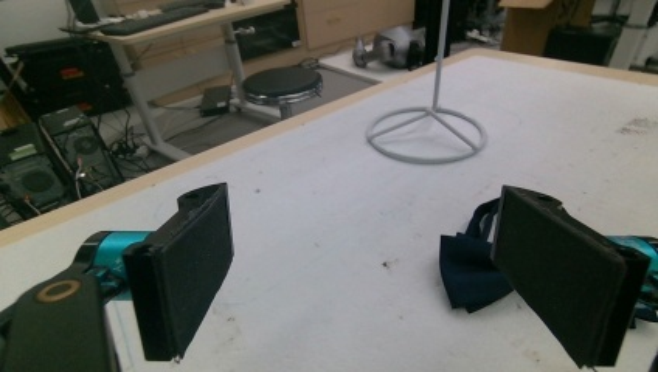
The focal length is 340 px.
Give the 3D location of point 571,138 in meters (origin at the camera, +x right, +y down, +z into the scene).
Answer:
(0.267, -0.052, 0.368)

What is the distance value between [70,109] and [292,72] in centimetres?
103.0

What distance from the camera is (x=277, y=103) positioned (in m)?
1.22

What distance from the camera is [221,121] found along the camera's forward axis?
2.07m

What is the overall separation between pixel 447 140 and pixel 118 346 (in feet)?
1.18

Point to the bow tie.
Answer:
(469, 268)

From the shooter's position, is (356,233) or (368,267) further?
(356,233)

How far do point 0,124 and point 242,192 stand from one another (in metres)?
2.16

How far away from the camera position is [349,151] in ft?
1.28

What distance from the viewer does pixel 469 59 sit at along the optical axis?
2.005 ft

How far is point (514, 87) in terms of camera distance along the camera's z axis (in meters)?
0.50

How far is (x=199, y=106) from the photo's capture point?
2.21 meters

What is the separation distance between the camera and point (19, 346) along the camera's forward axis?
0.05 m

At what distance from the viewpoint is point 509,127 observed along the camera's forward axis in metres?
0.40

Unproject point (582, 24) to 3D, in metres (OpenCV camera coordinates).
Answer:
(1.525, -0.978, 2.012)

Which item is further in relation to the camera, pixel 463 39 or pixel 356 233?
pixel 463 39

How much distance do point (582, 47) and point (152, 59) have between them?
2.58 metres

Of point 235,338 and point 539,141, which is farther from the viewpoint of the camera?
point 539,141
